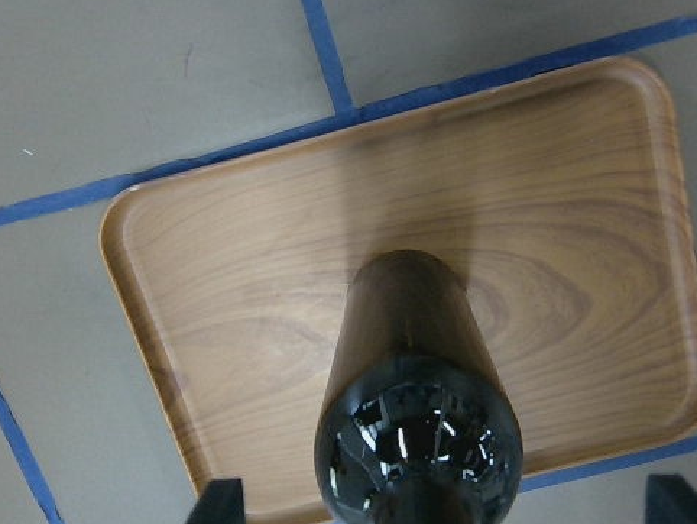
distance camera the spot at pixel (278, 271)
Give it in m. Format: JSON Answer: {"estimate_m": 0.375}
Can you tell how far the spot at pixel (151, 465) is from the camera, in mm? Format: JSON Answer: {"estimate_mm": 415}
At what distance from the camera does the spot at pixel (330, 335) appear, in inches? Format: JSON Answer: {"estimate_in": 15.2}
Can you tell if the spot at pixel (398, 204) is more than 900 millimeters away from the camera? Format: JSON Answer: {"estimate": false}
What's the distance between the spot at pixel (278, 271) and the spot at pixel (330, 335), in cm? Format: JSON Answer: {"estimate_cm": 4.7}
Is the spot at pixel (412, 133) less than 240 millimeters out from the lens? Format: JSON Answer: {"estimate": false}
